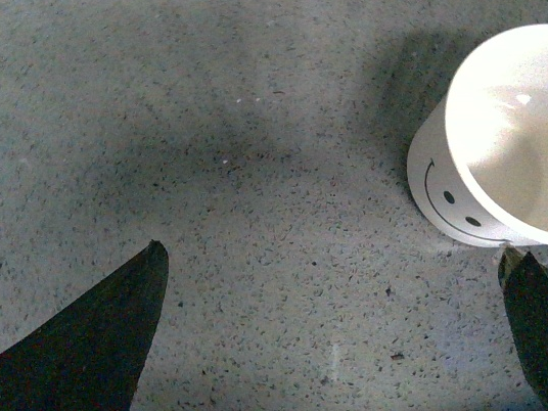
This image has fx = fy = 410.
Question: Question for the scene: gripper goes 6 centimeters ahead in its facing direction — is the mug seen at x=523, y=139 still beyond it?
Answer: yes

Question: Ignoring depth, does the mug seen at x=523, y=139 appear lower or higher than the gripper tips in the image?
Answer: higher

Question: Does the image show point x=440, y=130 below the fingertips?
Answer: no

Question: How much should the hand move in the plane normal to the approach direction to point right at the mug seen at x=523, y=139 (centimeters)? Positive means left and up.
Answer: (-13.1, -3.6)

